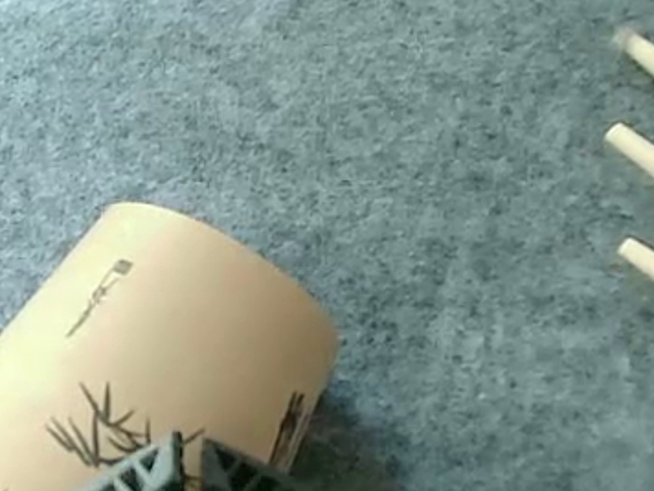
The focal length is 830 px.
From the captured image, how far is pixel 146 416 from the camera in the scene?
0.12 m

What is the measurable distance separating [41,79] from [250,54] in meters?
0.06

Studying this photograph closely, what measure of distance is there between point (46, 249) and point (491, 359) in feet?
0.37

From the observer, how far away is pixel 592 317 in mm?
167

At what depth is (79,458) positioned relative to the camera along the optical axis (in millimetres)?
114

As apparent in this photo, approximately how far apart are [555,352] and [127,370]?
87 millimetres

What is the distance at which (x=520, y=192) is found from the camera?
0.597 ft

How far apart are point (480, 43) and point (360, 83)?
28 mm

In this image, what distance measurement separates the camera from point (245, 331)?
0.13m

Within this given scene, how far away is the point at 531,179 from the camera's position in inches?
7.19

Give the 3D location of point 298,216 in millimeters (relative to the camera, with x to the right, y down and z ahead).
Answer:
(-7, -7, 192)

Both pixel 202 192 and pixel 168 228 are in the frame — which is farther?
pixel 202 192

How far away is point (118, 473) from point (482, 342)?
8.7 centimetres

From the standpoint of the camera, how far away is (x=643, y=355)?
16.2 centimetres

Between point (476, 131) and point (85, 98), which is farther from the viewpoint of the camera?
point (85, 98)

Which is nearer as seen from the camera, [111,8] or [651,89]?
[651,89]

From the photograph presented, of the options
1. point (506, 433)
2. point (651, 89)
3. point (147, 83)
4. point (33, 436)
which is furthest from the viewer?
point (147, 83)

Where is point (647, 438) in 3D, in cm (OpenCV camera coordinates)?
(5.8, 3.5, 15.6)

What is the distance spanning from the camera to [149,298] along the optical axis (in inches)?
5.10

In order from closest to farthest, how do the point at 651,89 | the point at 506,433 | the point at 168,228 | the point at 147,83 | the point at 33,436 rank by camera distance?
the point at 33,436 < the point at 168,228 < the point at 506,433 < the point at 651,89 < the point at 147,83

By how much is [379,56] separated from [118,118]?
69 mm

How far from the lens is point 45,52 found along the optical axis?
0.765 ft

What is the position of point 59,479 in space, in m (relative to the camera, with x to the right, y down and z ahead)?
(-0.037, 0.033, 0.112)
